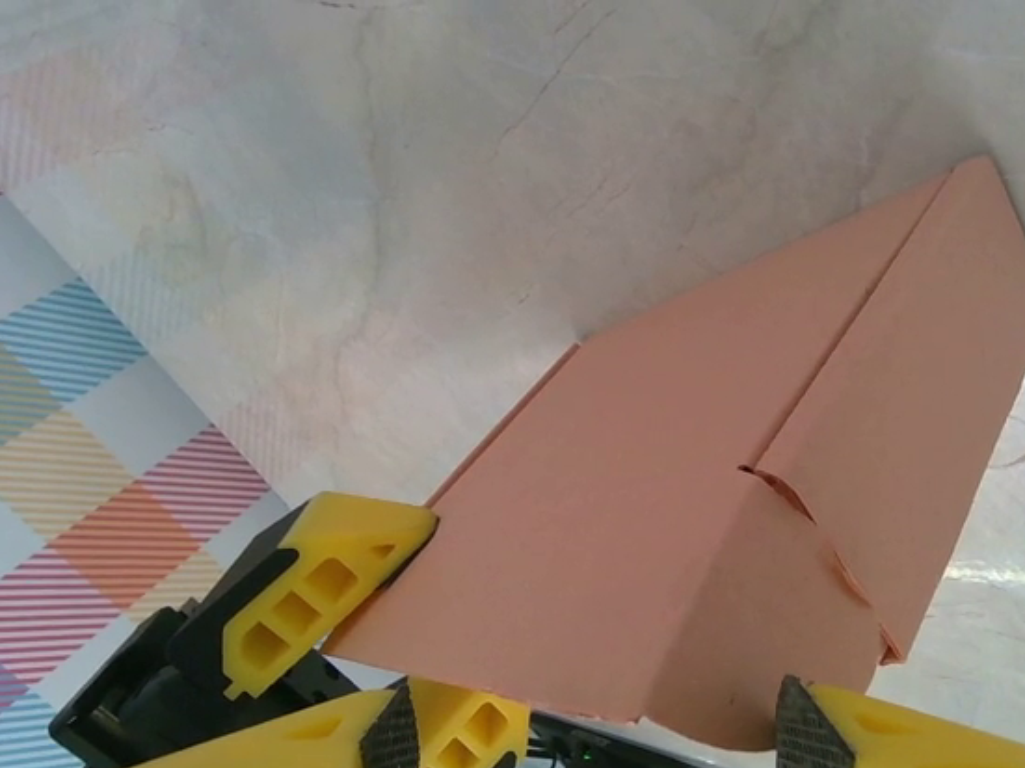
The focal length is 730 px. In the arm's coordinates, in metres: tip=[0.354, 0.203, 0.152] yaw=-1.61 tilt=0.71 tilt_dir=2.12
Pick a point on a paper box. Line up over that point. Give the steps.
Paper box: at (722, 503)
Where the gripper would land: (614, 696)
Error right in the picture: about -0.002 m
Error up in the picture: about 0.007 m
Picture right, in the arm's axes = (cos(yaw), sin(yaw)) = (cos(-1.61), sin(-1.61)) = (-0.039, -0.999)
Picture up, in the arm's axes = (-sin(yaw), cos(yaw)) = (0.999, -0.039)
Move = error right * picture right + error up * picture up = -0.002 * (-0.039, -0.999) + 0.007 * (0.999, -0.039) = (0.007, 0.002) m
Goal = tip + move = (0.354, 0.203) + (0.007, 0.002) = (0.361, 0.205) m
Length of the move = sqrt(0.007^2 + 0.002^2) = 0.007 m
Already lined up (within 0.02 m)? 0.007 < 0.02, so yes
